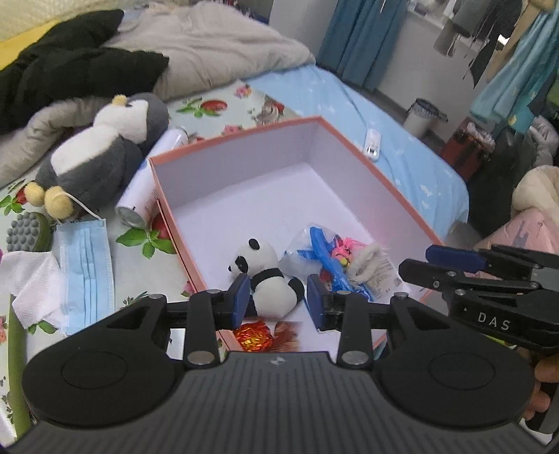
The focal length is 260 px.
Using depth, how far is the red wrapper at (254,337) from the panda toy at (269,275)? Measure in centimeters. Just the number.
8.3
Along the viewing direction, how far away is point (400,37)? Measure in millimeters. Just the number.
1670
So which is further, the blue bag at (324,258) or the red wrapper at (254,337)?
blue bag
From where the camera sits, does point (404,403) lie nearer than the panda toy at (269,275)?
yes
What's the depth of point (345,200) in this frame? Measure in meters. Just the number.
0.483
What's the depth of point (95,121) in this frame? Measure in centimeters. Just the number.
37.7
